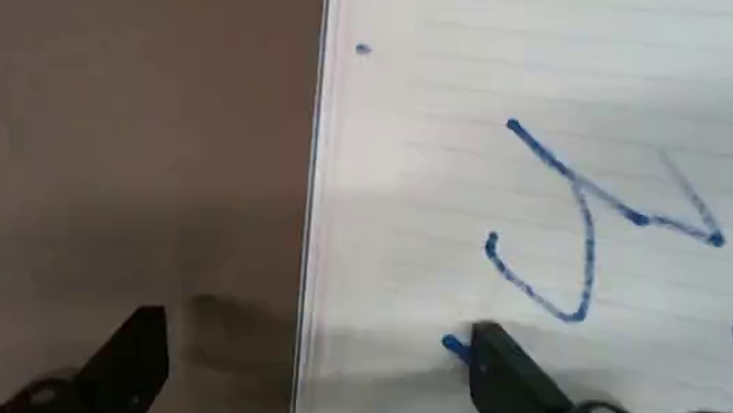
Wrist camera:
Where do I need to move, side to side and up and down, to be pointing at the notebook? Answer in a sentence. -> Shift 5.9 centimeters to the right and 4.9 centimeters up.
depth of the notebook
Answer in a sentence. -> The camera is 13.6 centimeters from the notebook.
